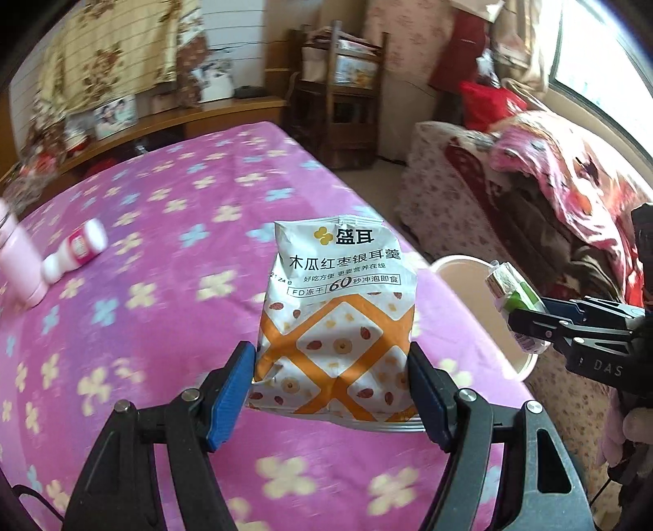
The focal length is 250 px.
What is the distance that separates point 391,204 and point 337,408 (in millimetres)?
1240

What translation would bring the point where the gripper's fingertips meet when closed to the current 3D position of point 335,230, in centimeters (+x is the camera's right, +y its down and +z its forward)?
(0.6, -6.7, 2.6)

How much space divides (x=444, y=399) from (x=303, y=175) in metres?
0.407

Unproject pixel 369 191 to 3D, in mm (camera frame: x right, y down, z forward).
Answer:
(230, -477, 1268)

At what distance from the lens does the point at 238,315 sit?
218mm

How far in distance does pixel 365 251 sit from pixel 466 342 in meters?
0.168

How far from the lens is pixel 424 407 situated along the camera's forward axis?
0.082m

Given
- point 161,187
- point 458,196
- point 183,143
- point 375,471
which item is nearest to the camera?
point 375,471

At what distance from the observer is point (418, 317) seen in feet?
0.789

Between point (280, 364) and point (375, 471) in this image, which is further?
point (375, 471)

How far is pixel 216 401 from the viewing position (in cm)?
7.2

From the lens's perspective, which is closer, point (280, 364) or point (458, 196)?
point (280, 364)

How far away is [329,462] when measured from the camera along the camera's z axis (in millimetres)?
147

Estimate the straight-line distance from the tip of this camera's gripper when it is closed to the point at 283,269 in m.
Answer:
0.049

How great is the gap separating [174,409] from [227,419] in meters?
0.020

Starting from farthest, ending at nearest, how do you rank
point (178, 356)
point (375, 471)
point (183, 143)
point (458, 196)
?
1. point (458, 196)
2. point (183, 143)
3. point (178, 356)
4. point (375, 471)

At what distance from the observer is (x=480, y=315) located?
1.642ft

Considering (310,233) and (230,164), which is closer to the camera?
(310,233)

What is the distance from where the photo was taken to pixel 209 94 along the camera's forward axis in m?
1.061

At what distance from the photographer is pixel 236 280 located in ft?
0.798

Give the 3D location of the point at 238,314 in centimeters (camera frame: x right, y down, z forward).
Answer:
(-8.1, 3.1, 21.9)

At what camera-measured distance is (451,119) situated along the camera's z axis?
117.3 centimetres

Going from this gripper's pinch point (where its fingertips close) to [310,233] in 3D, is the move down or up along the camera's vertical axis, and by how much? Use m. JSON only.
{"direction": "up", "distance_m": 0.064}

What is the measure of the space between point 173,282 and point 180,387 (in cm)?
11.5

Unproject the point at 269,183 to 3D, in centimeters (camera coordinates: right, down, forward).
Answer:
(-9.1, -15.6, 37.4)

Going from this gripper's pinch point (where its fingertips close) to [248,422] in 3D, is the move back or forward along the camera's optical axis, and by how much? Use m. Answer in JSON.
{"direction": "forward", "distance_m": 0.029}

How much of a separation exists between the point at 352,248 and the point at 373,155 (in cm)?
151.2
